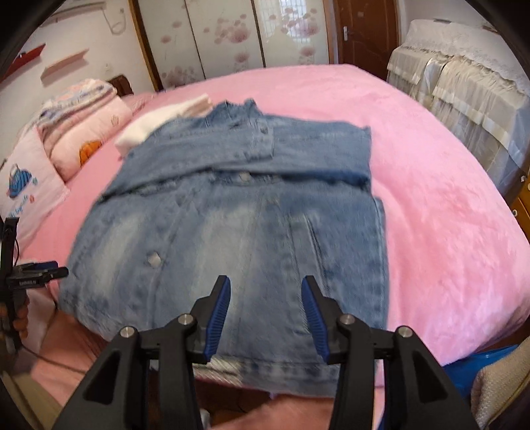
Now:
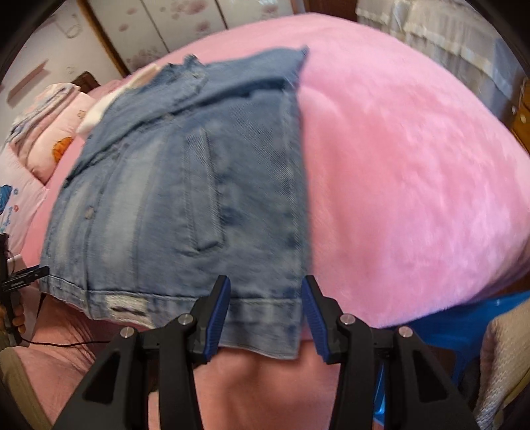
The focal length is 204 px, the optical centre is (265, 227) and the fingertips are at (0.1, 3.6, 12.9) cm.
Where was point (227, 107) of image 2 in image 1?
[322, 197]
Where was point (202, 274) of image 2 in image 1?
[312, 349]
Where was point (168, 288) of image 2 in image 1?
[276, 358]
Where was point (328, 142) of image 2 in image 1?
[400, 251]
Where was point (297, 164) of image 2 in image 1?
[386, 272]
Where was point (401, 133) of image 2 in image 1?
[445, 244]
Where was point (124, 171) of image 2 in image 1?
[203, 227]
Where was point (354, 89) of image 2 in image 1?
[414, 194]
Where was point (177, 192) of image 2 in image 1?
[286, 277]
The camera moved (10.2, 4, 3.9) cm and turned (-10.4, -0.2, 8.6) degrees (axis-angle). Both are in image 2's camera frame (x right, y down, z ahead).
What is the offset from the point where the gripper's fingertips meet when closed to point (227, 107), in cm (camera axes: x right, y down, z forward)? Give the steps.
In image 1: (322, 197)
Lens distortion: too large to triangulate
Depth ≈ 18.8 cm
Right of the camera ≈ -4.0 cm
Down from the camera ≈ -12.8 cm
Offset = (right, down, depth) - fingertips = (-4.0, -12.8, 18.8) - (0.1, 3.6, 12.9) = (-4.1, -16.4, 5.9) cm
Would the fingertips close on that exact spot? no
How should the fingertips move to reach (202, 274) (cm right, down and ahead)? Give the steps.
In image 1: (312, 349)
Lens distortion: too large to triangulate
Depth ≈ 13.6 cm
Right of the camera ≈ -4.4 cm
Down from the camera ≈ 3.3 cm
Offset = (right, down, depth) - fingertips = (-4.4, 3.3, 13.6) - (0.1, 3.6, 12.9) = (-4.5, -0.3, 0.7) cm
Would the fingertips close on that exact spot? maybe
